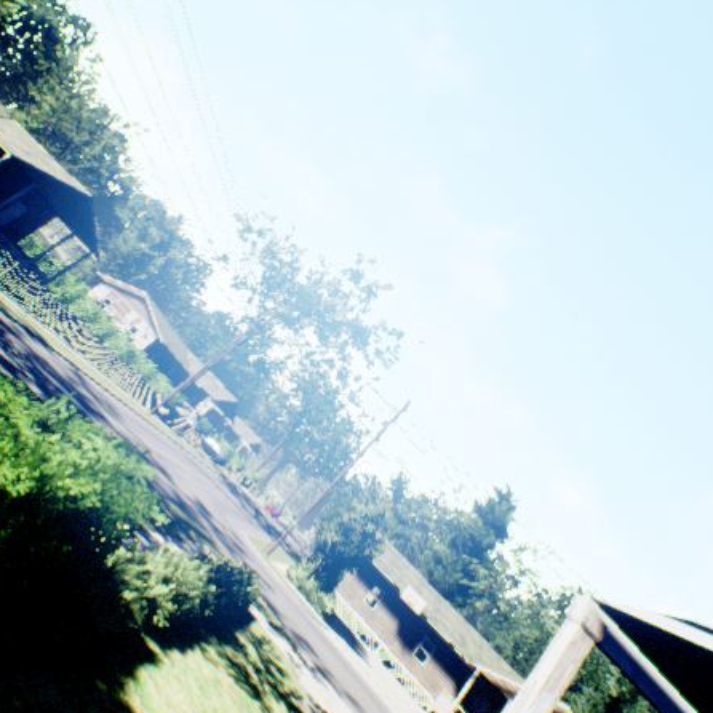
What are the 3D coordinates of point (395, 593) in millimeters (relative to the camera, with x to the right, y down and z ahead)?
(3054, 17966, 41879)

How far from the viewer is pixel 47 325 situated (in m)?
25.2

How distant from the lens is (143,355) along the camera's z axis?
4164cm

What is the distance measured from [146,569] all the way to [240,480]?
6205cm

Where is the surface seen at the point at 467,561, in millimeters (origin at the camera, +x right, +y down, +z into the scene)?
(11433, 20613, 55170)

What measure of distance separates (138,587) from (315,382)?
220 ft

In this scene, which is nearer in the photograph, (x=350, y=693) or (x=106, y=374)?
(x=350, y=693)

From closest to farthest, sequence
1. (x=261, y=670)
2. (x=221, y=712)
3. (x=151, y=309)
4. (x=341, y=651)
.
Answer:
(x=221, y=712)
(x=261, y=670)
(x=341, y=651)
(x=151, y=309)

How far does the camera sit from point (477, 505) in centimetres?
5608

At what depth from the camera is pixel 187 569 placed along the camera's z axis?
29.9 feet

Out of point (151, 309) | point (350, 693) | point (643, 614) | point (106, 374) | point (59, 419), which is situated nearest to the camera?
point (59, 419)

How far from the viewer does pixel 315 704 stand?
45.9ft

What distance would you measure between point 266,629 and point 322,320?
26846 mm

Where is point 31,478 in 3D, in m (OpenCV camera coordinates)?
(-2.31, 0.84, 3.79)

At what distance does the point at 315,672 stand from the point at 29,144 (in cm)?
3557

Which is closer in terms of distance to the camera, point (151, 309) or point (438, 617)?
point (438, 617)

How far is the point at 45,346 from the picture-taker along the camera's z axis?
2088 centimetres

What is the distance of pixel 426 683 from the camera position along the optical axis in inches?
1566

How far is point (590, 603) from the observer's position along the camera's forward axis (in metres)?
6.23

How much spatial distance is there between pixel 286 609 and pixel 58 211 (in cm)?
2893

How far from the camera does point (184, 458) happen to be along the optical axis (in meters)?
33.8

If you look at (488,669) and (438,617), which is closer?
(488,669)

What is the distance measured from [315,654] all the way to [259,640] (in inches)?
247
